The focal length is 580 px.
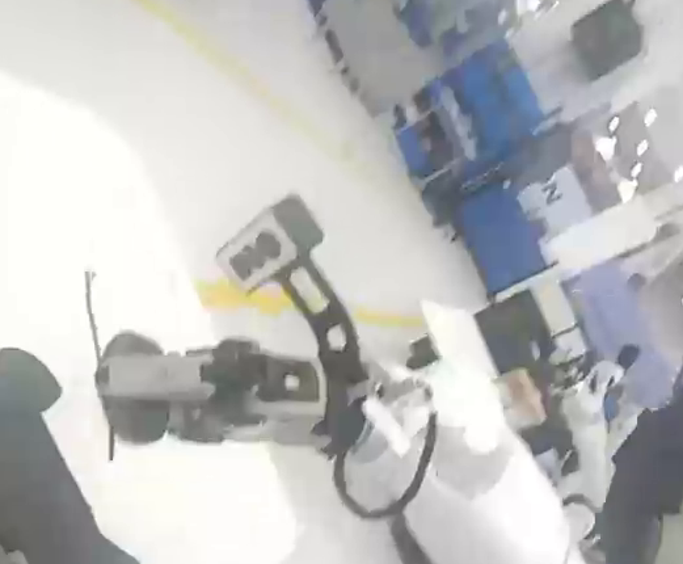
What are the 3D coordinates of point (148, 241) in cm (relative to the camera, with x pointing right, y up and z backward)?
(-23.2, 3.7, -73.3)

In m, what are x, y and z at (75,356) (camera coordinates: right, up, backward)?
(-0.245, -0.075, -0.540)

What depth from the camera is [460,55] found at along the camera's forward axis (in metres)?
5.930

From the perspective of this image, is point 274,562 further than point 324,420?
Yes

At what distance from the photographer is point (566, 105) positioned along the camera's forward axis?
20.352ft

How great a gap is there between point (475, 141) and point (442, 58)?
83.3 cm

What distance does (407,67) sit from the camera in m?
5.776

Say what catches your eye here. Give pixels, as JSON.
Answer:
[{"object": "held zip tie", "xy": [92, 320]}]

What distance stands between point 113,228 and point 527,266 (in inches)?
232.45

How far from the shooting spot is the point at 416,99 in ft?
20.608

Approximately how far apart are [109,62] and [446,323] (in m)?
1.546

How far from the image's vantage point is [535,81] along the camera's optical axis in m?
6.246

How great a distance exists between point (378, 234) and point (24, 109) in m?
3.812

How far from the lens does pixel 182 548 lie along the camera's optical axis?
519 mm

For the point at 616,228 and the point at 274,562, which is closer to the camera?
the point at 274,562

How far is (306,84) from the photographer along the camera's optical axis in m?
4.462

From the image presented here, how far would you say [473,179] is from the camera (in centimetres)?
626.0

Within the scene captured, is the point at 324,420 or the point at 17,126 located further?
the point at 17,126
